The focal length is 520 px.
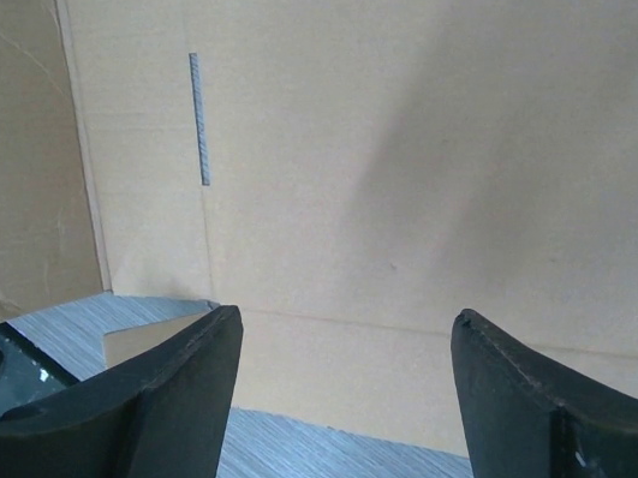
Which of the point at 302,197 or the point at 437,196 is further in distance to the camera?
the point at 302,197

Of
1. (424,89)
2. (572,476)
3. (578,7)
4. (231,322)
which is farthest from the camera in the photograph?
(424,89)

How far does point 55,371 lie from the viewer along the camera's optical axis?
13.25 inches

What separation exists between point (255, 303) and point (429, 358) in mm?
89

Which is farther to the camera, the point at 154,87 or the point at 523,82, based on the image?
the point at 154,87

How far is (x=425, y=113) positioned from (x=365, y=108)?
2.5 centimetres

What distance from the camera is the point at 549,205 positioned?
0.194 meters

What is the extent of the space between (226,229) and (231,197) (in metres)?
0.017

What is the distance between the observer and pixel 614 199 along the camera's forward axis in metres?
0.184

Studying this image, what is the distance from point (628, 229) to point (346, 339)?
0.422 ft

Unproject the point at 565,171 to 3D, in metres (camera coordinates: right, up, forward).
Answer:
(0.092, 0.025, 0.189)

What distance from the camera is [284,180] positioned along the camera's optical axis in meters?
0.236

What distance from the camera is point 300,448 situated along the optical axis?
275 millimetres

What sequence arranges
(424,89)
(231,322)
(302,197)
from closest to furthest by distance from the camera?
1. (231,322)
2. (424,89)
3. (302,197)

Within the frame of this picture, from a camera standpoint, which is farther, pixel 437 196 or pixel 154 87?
pixel 154 87

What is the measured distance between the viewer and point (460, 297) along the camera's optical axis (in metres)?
0.217

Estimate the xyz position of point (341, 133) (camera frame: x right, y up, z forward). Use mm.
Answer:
(10, 44, 220)

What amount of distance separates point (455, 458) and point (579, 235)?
120mm

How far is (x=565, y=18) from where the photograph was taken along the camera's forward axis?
177mm

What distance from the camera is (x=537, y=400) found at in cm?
7.9

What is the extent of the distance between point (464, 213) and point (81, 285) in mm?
202

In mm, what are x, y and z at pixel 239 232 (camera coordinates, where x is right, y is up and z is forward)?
(-37, 3, 253)

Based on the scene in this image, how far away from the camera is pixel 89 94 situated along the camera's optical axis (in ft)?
0.875
